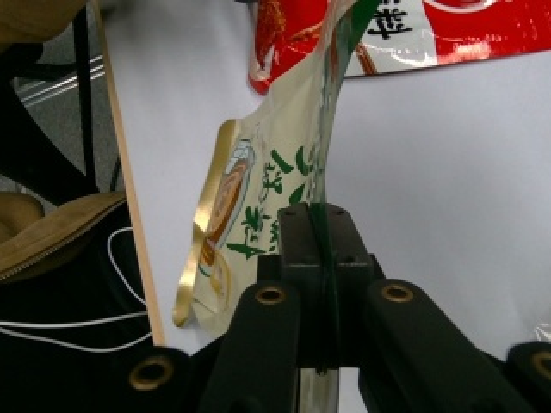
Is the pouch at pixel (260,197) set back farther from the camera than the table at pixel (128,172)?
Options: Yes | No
No
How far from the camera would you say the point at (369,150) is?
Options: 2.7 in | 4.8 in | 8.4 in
8.4 in
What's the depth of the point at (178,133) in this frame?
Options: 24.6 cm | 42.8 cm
24.6 cm
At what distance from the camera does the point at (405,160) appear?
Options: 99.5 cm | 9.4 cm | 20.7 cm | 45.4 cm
20.7 cm
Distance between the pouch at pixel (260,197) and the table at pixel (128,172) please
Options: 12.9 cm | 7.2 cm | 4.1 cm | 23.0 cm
12.9 cm
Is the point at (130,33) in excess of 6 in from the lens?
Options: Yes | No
Yes
